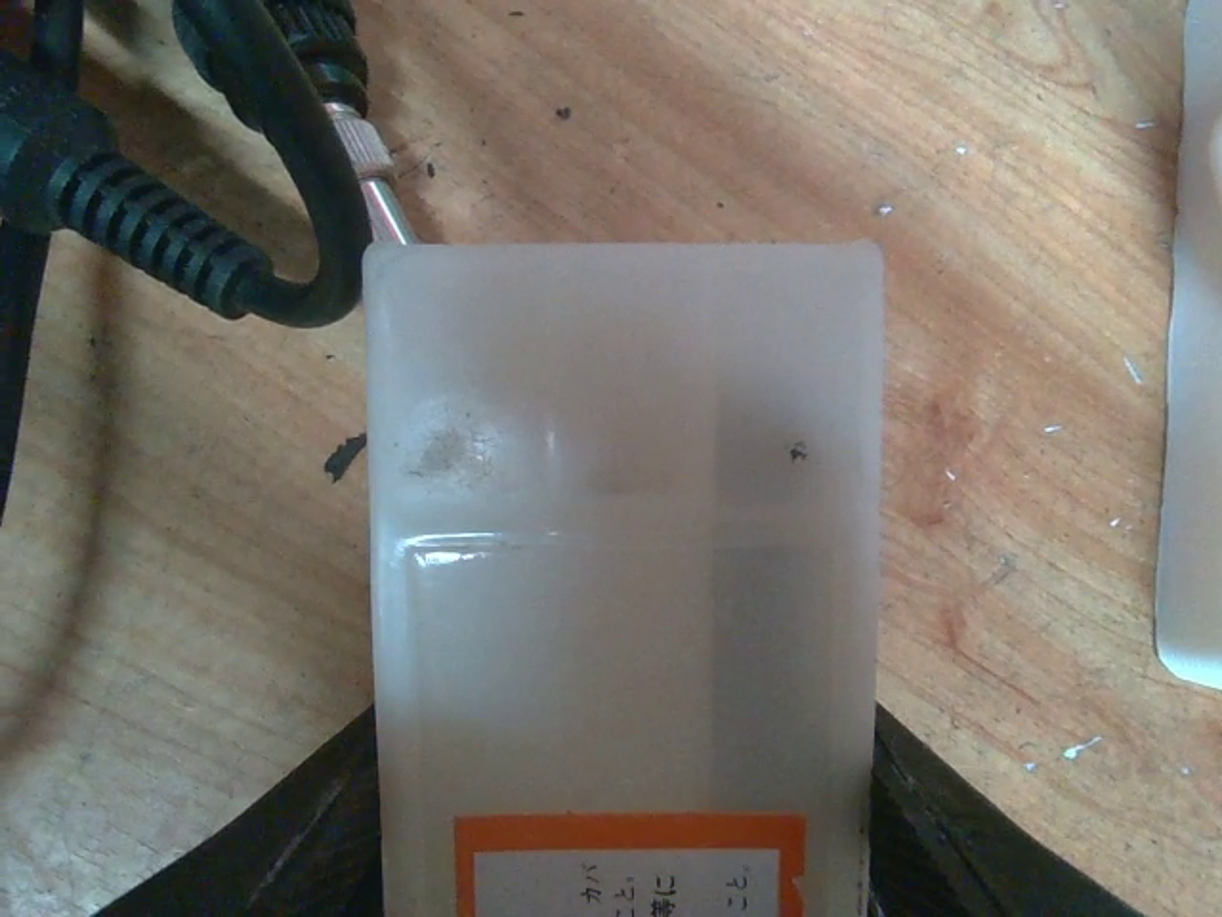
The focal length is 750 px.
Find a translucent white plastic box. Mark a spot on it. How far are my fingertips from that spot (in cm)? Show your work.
Where the fingertips would meet: at (629, 729), depth ≈ 9.5 cm
Translucent white plastic box: at (621, 478), depth ≈ 6.8 cm
Forward = object depth - fingertip depth = 6.8 - 9.5 = -2.7 cm
Right of the fingertips ≈ -0.1 cm
Down from the fingertips ≈ -3.3 cm
Total distance = √(forward² + right² + down²) = √((-2.7)² + (-0.1)² + (-3.3)²) = 4.3 cm
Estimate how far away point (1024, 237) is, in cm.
14.8
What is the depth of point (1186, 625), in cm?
13.3
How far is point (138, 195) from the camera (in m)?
0.083
